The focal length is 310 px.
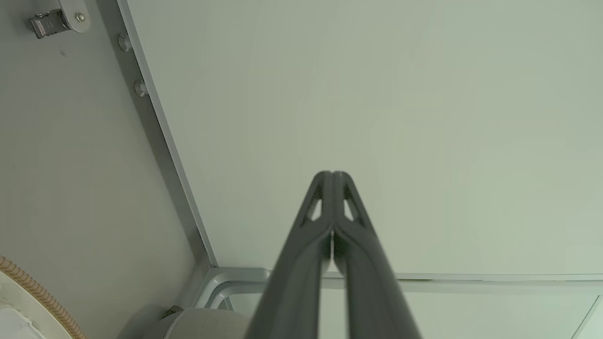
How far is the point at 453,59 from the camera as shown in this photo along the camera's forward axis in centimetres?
51.3

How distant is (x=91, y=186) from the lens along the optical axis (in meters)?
0.572

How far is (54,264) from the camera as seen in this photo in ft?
1.642

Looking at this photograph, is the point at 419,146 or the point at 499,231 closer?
the point at 419,146

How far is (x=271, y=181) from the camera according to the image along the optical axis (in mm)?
724

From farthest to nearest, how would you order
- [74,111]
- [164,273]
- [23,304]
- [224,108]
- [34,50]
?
[164,273] > [224,108] > [74,111] > [34,50] > [23,304]

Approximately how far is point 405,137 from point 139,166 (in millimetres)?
568

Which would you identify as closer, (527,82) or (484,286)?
(527,82)

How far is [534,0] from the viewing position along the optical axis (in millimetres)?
439

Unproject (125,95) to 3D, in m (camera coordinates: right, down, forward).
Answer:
(-0.360, -0.151, 0.653)

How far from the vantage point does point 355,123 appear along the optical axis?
24.11 inches

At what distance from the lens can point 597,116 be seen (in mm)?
515

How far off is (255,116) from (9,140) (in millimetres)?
375

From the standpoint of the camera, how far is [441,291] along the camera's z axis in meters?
0.840

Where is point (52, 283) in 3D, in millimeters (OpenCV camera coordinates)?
(-387, 178, 497)

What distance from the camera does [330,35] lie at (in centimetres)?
52.8

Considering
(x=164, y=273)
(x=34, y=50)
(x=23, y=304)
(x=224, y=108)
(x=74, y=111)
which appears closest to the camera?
(x=23, y=304)

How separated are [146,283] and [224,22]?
22.78 inches

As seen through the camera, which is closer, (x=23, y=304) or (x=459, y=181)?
(x=23, y=304)

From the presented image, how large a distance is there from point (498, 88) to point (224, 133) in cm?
53.7

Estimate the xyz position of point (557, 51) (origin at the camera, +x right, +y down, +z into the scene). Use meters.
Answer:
(0.421, -0.195, 0.472)

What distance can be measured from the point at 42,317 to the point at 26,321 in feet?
0.057

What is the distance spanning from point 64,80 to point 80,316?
399 mm
